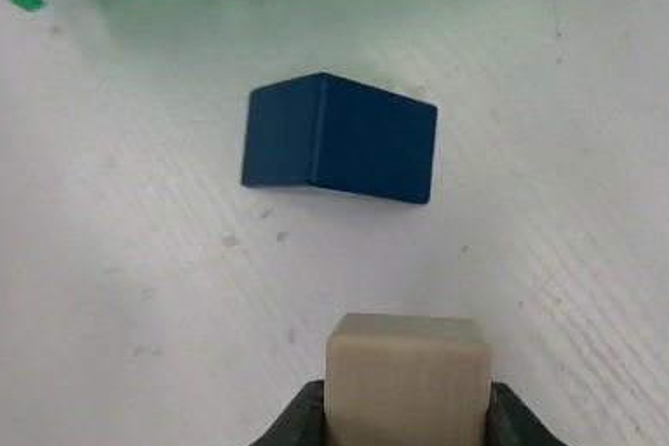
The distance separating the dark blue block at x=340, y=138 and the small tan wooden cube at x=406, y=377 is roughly 3.5 inches.
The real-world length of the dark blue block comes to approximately 2.2 inches.
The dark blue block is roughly 1.2 inches across.
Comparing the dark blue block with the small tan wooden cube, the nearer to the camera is the small tan wooden cube.
